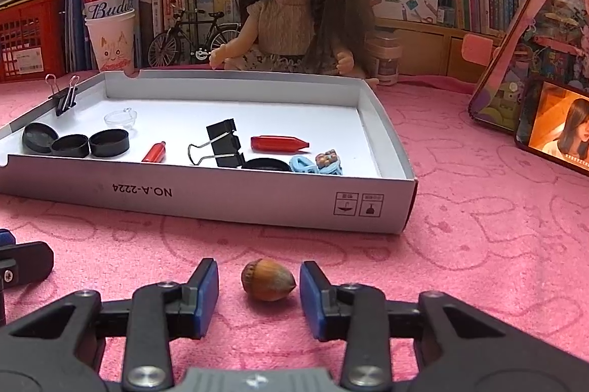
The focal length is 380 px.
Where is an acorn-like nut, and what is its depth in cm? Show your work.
Pixel: (267, 280)
Opposite edges: (246, 265), (286, 296)
Apparent span = √((286 - 246)² + (296 - 265)²) = 51 px
True span ≈ 2.2 cm
Distance from the camera = focal length × true span / apparent span = 380 × 2.2 / 51 = 16.4 cm
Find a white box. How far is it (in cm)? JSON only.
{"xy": [337, 114], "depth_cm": 37.2}
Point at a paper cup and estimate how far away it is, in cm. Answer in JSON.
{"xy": [112, 34], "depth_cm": 49.2}
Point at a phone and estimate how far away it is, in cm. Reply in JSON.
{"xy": [571, 128], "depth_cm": 28.4}
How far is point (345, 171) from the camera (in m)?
0.271
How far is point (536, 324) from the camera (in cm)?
13.8
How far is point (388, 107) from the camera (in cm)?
41.1
